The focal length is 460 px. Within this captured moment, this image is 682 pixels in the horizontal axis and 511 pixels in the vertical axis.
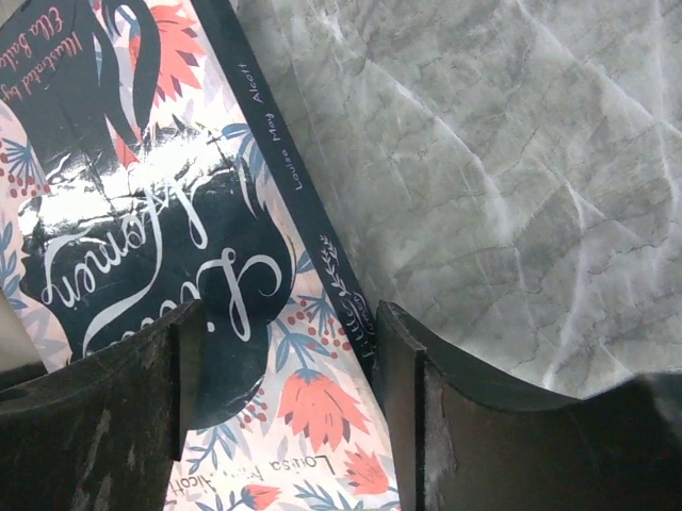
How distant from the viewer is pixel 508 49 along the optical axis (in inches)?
4.69

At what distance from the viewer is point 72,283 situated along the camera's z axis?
0.536 ft

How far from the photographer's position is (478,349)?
0.481ft

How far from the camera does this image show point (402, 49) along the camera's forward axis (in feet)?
0.422

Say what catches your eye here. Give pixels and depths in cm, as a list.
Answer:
- book (159, 213): 14.6 cm

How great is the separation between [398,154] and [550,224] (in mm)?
46

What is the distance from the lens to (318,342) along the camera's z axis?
0.142m

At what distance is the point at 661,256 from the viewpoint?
12.1 centimetres

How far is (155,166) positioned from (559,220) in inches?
4.72

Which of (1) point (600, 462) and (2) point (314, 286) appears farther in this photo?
(2) point (314, 286)

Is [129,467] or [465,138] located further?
[465,138]

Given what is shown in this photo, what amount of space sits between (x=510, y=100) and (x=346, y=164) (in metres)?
0.049

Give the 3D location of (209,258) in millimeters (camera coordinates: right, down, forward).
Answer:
(-42, 1, 145)

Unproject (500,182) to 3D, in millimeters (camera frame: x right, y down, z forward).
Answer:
(43, -20, 130)

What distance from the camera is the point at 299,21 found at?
0.137 m

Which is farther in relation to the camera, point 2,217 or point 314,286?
point 2,217

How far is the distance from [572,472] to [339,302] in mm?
98

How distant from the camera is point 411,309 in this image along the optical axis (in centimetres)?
15.1
